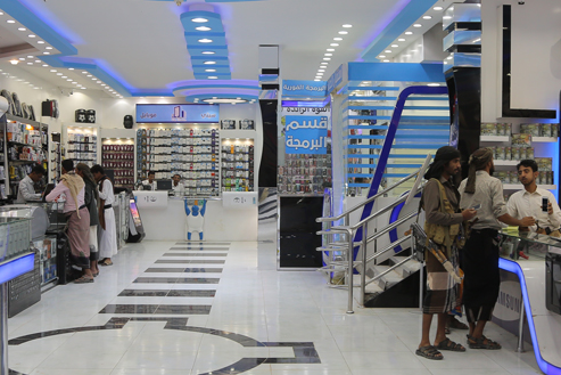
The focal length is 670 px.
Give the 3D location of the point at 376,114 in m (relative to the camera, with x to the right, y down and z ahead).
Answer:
(1.28, -0.97, 9.08)

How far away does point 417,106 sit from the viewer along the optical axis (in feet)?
30.0

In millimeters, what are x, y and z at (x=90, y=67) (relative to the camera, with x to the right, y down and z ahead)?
(-3913, -2447, 13886)

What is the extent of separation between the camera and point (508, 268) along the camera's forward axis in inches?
210

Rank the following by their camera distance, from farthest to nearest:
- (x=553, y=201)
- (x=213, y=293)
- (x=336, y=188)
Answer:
(x=336, y=188)
(x=213, y=293)
(x=553, y=201)

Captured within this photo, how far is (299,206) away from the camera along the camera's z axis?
394 inches

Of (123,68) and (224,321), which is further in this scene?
(123,68)

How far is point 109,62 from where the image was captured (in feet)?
45.1

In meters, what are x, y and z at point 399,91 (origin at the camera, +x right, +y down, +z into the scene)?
(1.60, -1.27, 9.10)

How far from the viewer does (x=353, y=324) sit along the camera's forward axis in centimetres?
630

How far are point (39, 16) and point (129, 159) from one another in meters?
8.83

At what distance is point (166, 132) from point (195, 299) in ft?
34.0

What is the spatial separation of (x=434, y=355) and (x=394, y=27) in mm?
6029

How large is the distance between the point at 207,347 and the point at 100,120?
14.8m

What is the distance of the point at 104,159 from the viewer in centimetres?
1833

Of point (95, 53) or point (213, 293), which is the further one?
point (95, 53)

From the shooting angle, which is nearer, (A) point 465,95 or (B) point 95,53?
(A) point 465,95

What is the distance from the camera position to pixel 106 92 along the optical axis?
61.2ft

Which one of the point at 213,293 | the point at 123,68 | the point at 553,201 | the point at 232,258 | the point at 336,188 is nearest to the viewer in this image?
the point at 553,201

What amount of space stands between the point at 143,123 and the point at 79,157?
2009 mm

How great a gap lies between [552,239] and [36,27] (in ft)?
26.2

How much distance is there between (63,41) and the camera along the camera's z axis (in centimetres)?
1110

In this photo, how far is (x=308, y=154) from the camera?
10.4 metres
